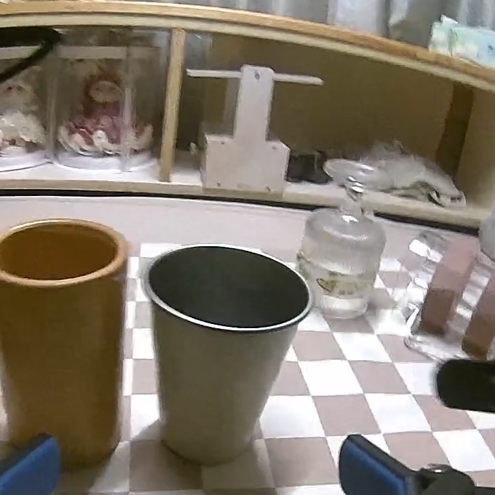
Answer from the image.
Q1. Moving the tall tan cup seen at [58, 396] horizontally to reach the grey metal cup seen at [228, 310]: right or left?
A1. Right

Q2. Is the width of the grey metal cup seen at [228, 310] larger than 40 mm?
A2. Yep

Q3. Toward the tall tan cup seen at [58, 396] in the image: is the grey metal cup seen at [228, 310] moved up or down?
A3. Down

